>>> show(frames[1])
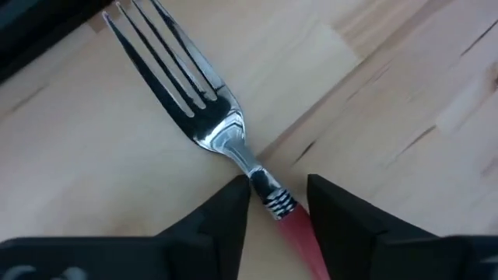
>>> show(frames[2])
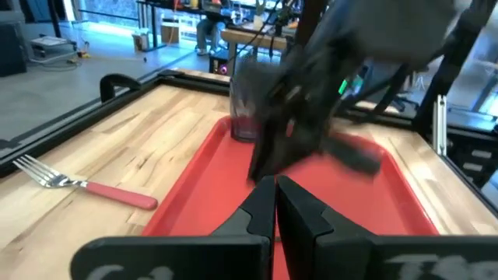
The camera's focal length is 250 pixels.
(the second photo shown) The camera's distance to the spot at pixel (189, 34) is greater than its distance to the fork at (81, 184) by 389.0 centimetres.
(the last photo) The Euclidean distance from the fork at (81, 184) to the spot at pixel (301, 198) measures 35.5 centimetres.
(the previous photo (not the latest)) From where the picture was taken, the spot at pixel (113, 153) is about 9.8 centimetres away.
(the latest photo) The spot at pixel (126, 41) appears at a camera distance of 444.8 centimetres.
